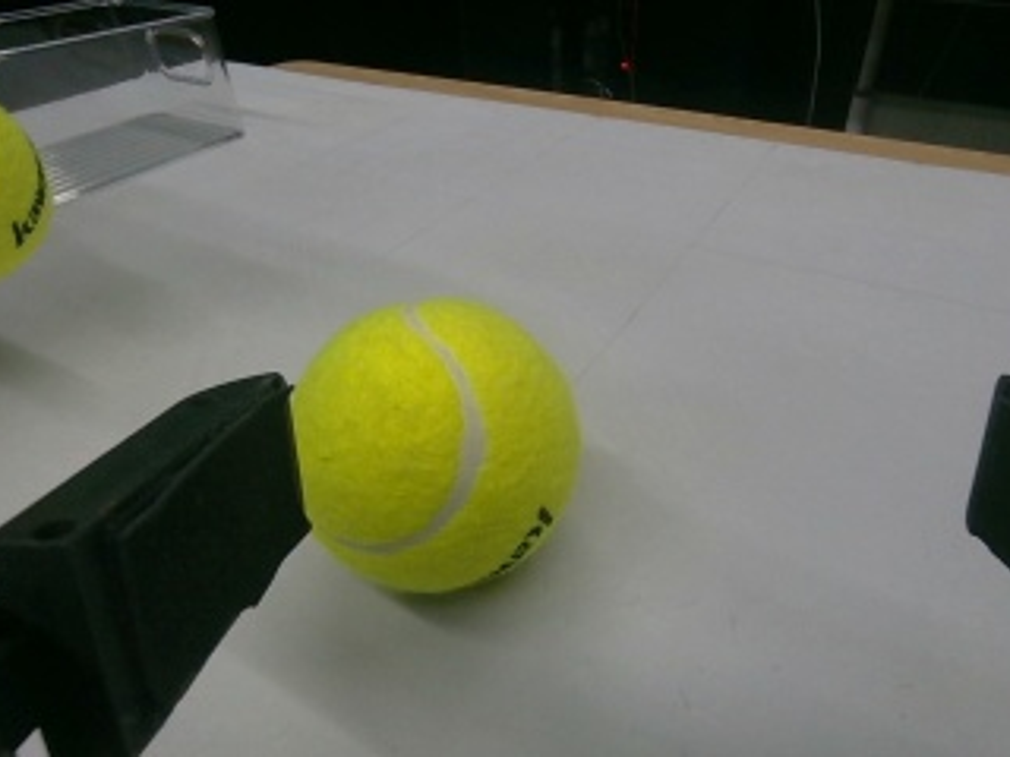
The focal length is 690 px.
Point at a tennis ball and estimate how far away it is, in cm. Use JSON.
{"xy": [437, 414], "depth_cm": 13.0}
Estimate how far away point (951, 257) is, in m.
0.30
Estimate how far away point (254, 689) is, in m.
0.15
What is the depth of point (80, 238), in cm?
32.1
